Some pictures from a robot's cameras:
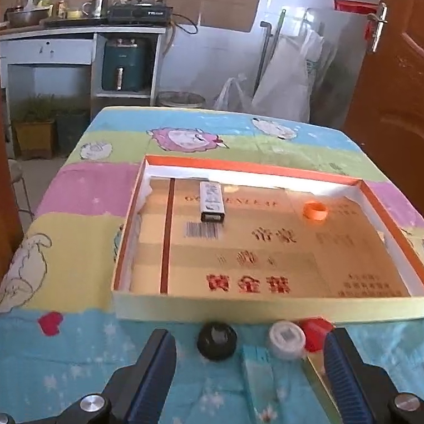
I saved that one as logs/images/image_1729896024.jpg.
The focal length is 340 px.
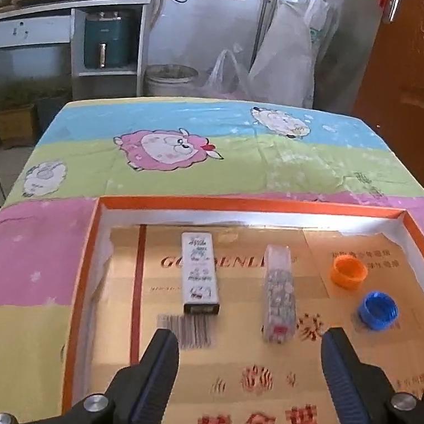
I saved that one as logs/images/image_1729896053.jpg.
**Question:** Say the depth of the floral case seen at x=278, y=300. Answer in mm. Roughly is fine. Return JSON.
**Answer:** {"answer_mm": 233}

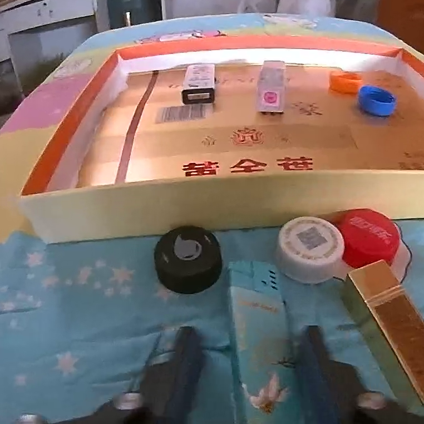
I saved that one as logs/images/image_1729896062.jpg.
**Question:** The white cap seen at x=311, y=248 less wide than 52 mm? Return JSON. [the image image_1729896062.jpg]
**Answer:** {"answer": true}

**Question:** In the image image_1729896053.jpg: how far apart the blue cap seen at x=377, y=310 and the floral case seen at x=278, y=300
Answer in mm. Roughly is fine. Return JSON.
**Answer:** {"answer_mm": 90}

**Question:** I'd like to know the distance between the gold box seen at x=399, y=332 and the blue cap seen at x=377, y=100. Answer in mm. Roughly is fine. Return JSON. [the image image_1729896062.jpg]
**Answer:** {"answer_mm": 206}

